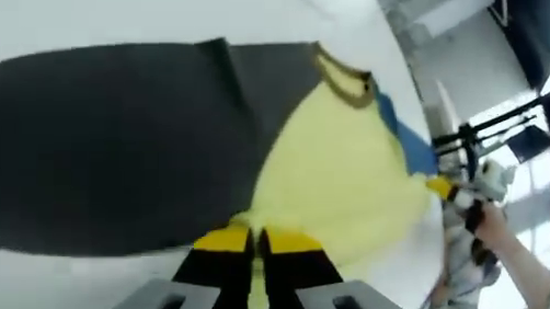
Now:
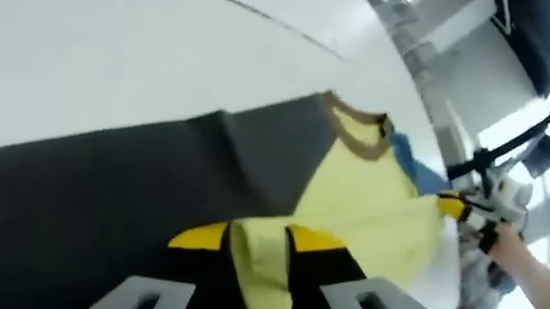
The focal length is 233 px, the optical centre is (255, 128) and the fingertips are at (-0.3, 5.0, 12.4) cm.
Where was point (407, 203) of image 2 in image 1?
[391, 160]
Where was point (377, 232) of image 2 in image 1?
[360, 182]
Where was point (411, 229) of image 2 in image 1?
[395, 190]
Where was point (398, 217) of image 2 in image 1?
[382, 172]
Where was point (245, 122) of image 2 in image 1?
[243, 54]
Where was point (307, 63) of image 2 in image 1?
[297, 18]
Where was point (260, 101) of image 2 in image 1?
[255, 39]
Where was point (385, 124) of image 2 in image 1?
[369, 81]
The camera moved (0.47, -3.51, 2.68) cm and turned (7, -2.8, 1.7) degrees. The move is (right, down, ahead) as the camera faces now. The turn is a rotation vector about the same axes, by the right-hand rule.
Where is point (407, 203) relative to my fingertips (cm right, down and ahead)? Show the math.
Same point in image 1: (391, 160)
Lens distortion: too large to triangulate
Depth by eye ~ 24.5 cm
Right of the camera ~ 19.7 cm
Down from the camera ~ 9.7 cm
Offset = (right, down, depth) - fingertips = (19.7, 9.7, 24.5) - (-0.3, 5.0, 12.4) = (20.0, 4.7, 12.1) cm
Would the fingertips close on that exact spot? no
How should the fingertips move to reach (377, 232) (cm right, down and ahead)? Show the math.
Same point in image 1: (360, 182)
Lens distortion: too large to triangulate
Depth by eye ~ 19.7 cm
Right of the camera ~ 12.5 cm
Down from the camera ~ 10.7 cm
Offset = (right, down, depth) - fingertips = (12.5, 10.7, 19.7) - (-0.3, 5.0, 12.4) = (12.8, 5.7, 7.3) cm
Would the fingertips close on that exact spot? no
